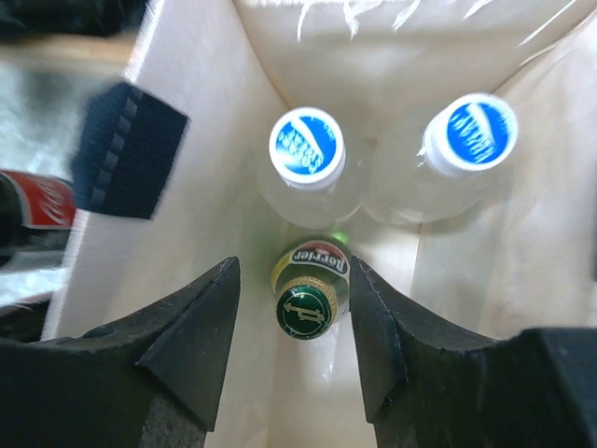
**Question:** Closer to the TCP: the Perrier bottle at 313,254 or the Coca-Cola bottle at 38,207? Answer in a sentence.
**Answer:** Of the Perrier bottle at 313,254 and the Coca-Cola bottle at 38,207, the manipulator's fingertips sit nearer to the Perrier bottle.

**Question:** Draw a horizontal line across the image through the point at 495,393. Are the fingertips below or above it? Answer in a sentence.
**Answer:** The fingertips appear above the point at 495,393 in the image.

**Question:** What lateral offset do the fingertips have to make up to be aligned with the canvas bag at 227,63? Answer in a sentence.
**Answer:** Relative to the jaws, the side-to-side position of the canvas bag at 227,63 is 0.025 m left.

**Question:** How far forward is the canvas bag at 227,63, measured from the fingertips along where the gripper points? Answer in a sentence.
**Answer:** Looking down the gripper's axis, the fingertips are behind the canvas bag at 227,63 by 0.056 m.

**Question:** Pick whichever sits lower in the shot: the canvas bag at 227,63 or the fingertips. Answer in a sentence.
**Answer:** In the shot, the fingertips appear lower than the canvas bag at 227,63.

